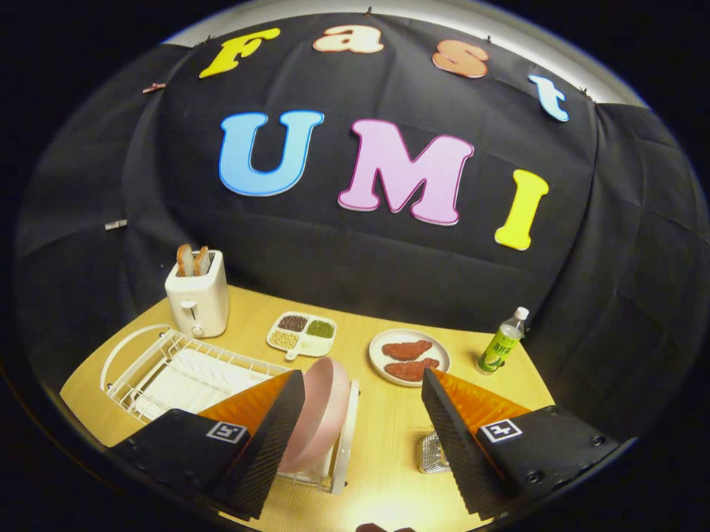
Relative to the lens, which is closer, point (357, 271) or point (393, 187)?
point (393, 187)

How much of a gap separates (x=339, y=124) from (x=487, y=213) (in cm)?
50.2

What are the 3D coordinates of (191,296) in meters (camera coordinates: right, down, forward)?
(-0.341, 0.068, 0.419)

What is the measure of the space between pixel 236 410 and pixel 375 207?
0.610 meters

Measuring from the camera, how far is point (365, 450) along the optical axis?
280 mm

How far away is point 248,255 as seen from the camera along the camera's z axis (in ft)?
2.280

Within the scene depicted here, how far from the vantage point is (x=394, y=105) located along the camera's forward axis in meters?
0.504

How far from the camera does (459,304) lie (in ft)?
2.447

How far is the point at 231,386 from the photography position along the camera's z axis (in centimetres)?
36.0

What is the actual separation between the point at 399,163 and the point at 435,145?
0.123 metres

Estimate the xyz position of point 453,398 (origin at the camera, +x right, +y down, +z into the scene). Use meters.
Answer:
(0.048, 0.075, 0.095)

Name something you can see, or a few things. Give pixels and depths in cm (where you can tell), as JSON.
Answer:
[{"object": "dish rack", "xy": [184, 369], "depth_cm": 35.6}, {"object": "pink plate", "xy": [321, 417]}]

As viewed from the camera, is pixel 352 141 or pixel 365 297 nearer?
pixel 352 141

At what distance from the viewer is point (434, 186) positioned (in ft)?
1.953

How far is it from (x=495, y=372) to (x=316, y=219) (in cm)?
66.6

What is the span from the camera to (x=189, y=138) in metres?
0.531

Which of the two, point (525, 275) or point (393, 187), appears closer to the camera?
point (393, 187)

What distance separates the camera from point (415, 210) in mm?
626
